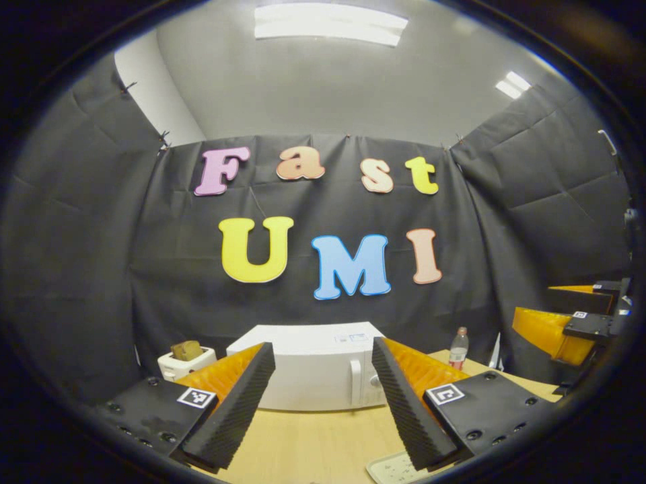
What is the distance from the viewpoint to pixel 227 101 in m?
1.914

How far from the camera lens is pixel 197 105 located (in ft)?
6.029

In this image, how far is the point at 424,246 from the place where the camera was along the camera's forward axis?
1028mm

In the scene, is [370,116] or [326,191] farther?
[370,116]

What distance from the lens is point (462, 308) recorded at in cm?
89.9

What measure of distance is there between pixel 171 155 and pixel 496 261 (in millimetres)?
2029

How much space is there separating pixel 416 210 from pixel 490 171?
1.847 feet

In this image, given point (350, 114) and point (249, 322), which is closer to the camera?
point (249, 322)

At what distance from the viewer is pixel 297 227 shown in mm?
995

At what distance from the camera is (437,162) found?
1218mm

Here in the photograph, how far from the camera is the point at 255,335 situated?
58.3 centimetres

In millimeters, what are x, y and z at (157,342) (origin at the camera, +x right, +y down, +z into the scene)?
(-800, 544, 694)

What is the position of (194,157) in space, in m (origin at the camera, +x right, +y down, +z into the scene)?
(-0.779, -0.589, 1.042)

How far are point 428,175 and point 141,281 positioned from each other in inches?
69.11

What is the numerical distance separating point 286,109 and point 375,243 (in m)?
2.363

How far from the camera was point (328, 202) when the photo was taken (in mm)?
1049

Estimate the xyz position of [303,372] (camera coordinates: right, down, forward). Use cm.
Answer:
(-4.7, 35.8, 43.2)

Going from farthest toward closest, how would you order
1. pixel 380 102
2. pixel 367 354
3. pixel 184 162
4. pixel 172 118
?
pixel 380 102, pixel 172 118, pixel 184 162, pixel 367 354

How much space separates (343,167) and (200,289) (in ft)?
3.325

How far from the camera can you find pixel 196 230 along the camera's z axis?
908 millimetres

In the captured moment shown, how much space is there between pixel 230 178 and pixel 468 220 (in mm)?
1360

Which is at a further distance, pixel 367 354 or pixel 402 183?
pixel 402 183

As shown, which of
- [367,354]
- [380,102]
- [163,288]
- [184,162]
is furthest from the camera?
[380,102]
